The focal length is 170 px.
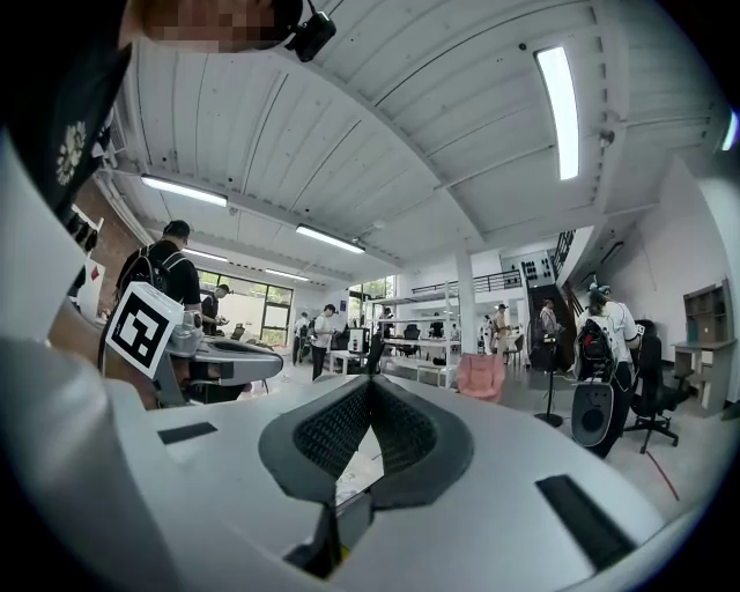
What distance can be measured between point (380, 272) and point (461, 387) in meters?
3.374

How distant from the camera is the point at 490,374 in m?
2.162

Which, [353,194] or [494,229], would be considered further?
[494,229]

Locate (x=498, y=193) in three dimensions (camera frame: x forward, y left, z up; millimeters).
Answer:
(1833, -1656, 1281)

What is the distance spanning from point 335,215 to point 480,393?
3342 millimetres

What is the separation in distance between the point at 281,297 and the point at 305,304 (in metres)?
0.932

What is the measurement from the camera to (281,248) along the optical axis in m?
3.857

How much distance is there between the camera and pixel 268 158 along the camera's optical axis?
5.131 ft

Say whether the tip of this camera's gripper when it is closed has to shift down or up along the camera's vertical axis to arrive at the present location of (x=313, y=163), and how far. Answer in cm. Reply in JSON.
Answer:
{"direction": "up", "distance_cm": 150.8}

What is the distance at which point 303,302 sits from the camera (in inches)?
214.06

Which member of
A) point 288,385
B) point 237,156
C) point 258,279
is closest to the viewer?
point 237,156

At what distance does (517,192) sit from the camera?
68.16 inches

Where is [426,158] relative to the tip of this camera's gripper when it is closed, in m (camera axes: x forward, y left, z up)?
(1.389, -0.555, 1.395)

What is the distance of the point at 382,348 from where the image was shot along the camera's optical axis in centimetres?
303.9

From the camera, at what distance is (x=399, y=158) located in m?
1.605

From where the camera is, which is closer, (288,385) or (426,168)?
(426,168)

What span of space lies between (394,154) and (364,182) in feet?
1.746

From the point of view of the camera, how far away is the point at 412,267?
3929 mm

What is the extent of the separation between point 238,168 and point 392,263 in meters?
3.315

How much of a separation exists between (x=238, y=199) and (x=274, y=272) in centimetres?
298.6

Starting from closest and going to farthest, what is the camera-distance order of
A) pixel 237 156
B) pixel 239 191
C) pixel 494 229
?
1. pixel 237 156
2. pixel 239 191
3. pixel 494 229

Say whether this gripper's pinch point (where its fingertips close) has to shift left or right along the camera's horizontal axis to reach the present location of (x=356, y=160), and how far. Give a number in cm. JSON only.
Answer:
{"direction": "left", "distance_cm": 15.4}

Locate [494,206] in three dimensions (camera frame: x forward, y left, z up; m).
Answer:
(2.086, -1.753, 1.225)

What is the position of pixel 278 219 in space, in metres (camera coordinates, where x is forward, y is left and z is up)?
(2.429, 1.442, 1.125)

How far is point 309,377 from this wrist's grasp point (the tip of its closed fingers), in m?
4.483

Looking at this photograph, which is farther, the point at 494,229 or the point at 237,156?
the point at 494,229

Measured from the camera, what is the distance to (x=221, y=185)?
1.822m
